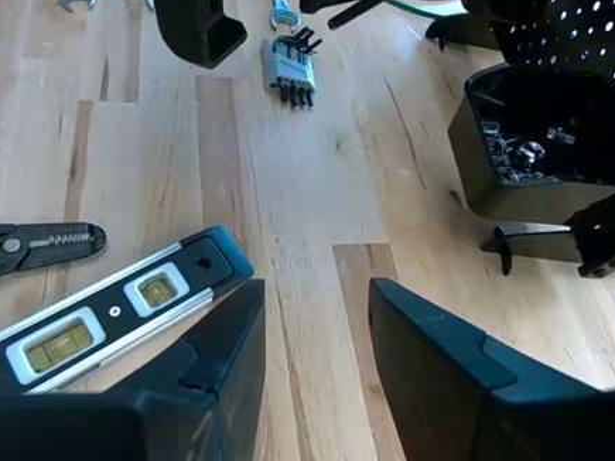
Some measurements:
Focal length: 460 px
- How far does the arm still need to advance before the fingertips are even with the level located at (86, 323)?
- 113 mm
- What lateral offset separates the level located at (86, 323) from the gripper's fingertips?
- Left by 112 mm
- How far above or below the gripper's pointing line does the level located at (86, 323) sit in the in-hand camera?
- Down by 82 mm
